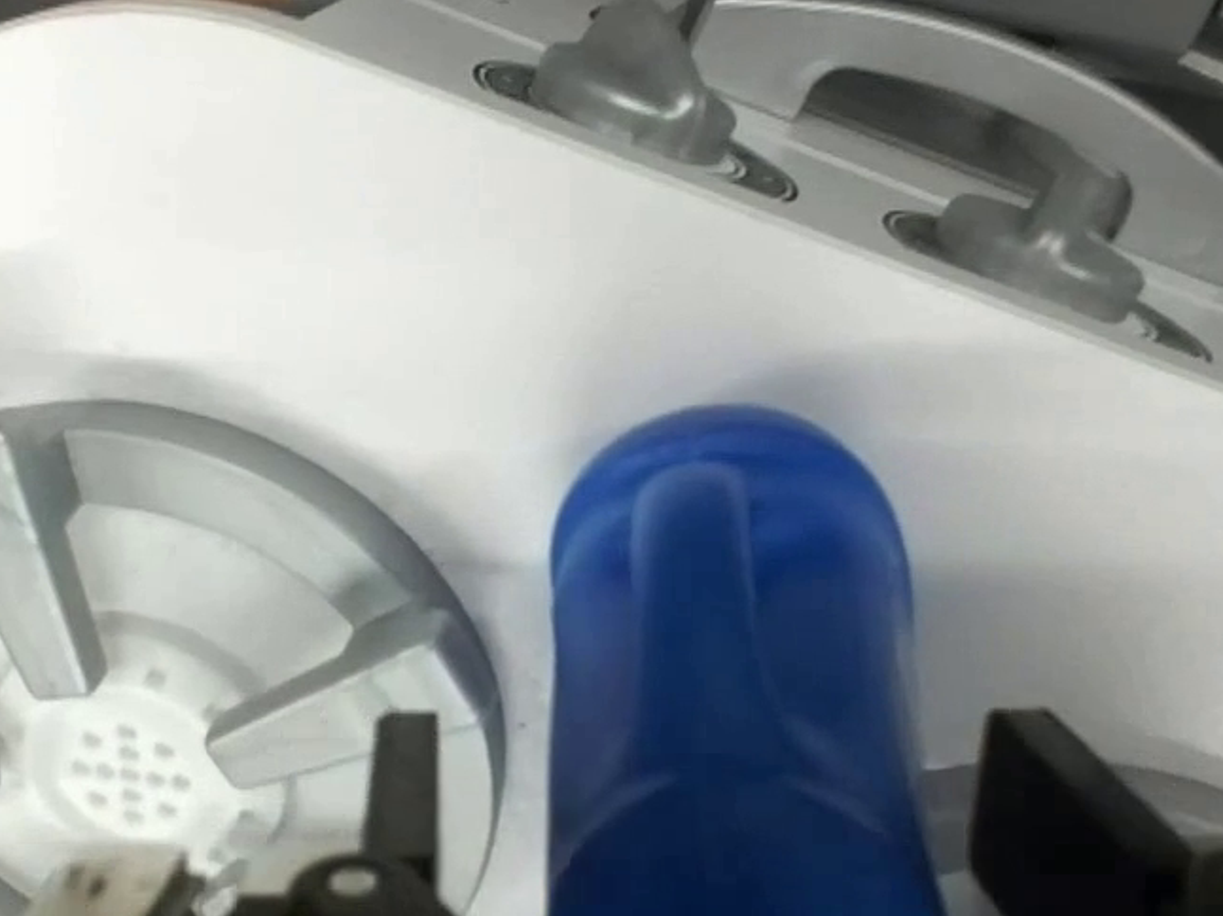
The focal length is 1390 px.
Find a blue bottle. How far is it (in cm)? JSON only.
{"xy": [744, 899], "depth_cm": 13.0}
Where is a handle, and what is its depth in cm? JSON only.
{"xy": [769, 44], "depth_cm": 28.2}
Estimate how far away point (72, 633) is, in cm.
21.2
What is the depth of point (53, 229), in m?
0.204
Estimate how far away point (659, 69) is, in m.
0.215
